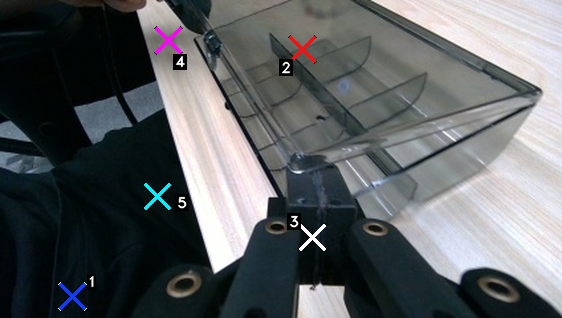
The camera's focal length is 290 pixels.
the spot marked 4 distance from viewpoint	324 mm.
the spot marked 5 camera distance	283 mm.
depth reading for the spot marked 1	210 mm.
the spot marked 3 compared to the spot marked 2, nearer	The spot marked 3.
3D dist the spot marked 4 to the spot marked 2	162 mm.
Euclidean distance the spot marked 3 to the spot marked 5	246 mm.
